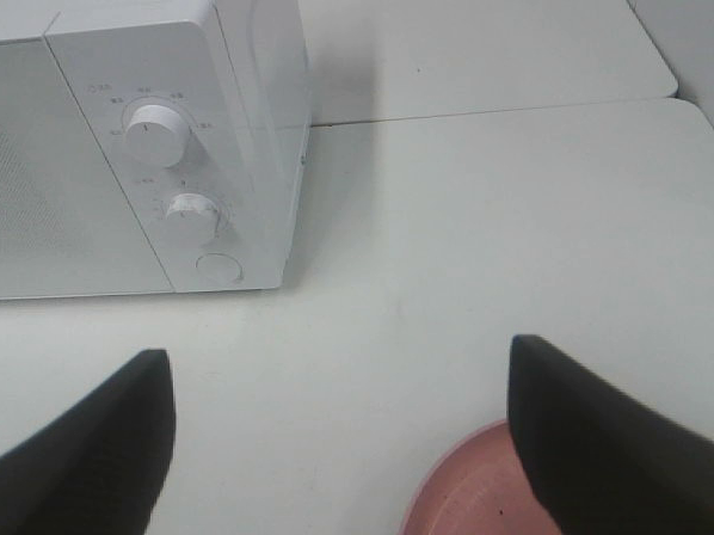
right or left: where does the pink plate seen at x=476, y=492 have to go to get to the white microwave seen at x=131, y=104?
Left.

Which way across the photo must the pink plate seen at x=476, y=492 be dragged so that it reaches the round button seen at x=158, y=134? Answer right or left.
Left.

Given the white microwave seen at x=131, y=104, is the pink plate seen at x=476, y=492 down or up from it in the picture?
Down.

Would the gripper's fingertips pass the pink plate seen at x=476, y=492 on a forward move of 9 cm? True or false?
False.

